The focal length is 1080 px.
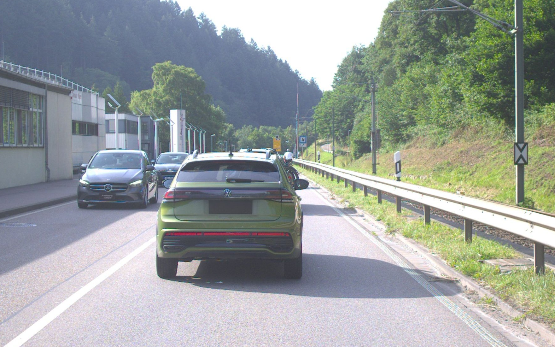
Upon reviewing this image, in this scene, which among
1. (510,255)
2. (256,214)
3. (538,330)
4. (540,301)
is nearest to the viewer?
(538,330)

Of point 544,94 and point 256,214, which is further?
point 544,94

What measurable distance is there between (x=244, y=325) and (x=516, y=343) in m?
2.36

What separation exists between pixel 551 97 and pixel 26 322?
169 feet

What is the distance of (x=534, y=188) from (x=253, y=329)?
3602 cm

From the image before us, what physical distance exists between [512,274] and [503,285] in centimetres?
40

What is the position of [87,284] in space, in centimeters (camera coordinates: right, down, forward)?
(-216, 124, 1225)

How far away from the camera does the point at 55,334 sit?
885 centimetres

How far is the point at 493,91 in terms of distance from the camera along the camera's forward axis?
61.4 m

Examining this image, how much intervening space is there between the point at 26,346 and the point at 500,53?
5472 cm

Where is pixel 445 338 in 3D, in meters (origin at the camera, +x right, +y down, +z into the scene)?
(1.39, 1.36, 8.99)

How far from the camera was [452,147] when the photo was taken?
247 ft

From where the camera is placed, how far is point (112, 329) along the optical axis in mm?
9213

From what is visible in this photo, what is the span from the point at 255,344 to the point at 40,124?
35471 mm

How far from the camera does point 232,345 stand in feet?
28.1

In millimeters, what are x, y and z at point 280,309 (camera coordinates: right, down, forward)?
(29, 1321, 10571)

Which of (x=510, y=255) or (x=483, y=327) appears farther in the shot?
(x=510, y=255)

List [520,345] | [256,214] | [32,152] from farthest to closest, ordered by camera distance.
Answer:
[32,152], [256,214], [520,345]

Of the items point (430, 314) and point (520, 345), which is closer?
point (520, 345)

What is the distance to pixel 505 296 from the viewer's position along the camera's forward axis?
11.0 m

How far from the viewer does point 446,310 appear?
10.5m

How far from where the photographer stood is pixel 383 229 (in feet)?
69.1

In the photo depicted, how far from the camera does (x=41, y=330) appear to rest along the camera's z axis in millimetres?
9097
